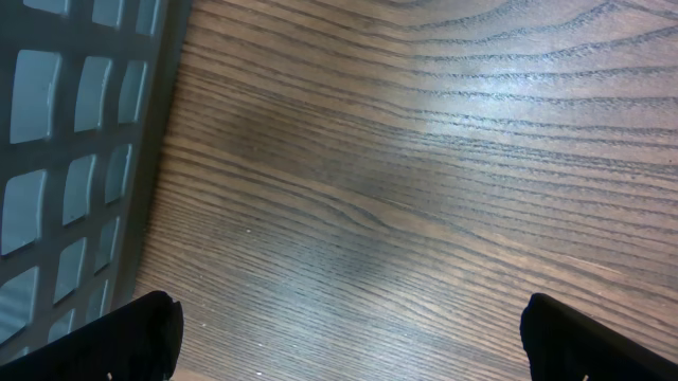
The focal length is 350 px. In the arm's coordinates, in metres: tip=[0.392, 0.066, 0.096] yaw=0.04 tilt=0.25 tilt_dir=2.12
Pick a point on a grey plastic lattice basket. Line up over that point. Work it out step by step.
Grey plastic lattice basket: at (90, 51)
Where the gripper would land: (360, 208)
Error right in the image ≈ -0.081 m
Error up in the image ≈ 0.071 m
Image right, in the arm's axes = (cos(yaw), sin(yaw)) = (cos(0.04), sin(0.04)) = (0.999, 0.040)
Image up, in the arm's axes = (-sin(yaw), cos(yaw)) = (-0.040, 0.999)
Move = error right × image right + error up × image up = -0.081 × (0.999, 0.040) + 0.071 × (-0.040, 0.999) = (-0.084, 0.068) m
Target = tip + move = (0.392, 0.066) + (-0.084, 0.068) = (0.308, 0.134) m
Length of the move = √((-0.084)² + 0.068²) = 0.108 m
Lined up before the move (within 0.02 m)? 0.108 ≥ 0.02, so no
